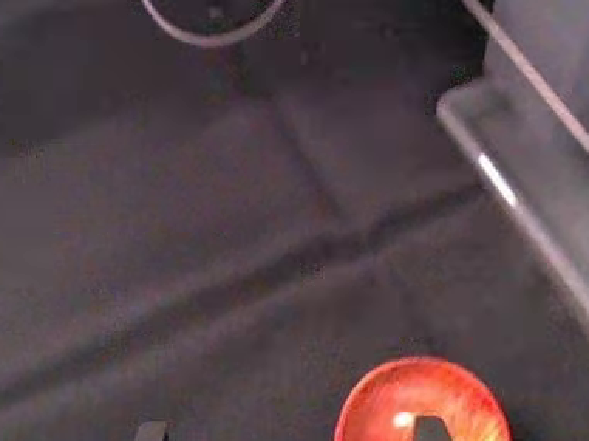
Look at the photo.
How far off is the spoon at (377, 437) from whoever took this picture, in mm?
230 mm or so.

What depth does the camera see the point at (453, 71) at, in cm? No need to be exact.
It's 34 cm away.

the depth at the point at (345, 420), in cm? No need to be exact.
That's 22 cm.

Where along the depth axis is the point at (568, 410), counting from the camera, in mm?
About 248 mm.

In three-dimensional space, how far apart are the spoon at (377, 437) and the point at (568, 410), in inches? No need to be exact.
~3 in

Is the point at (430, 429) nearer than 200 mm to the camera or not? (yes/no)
yes

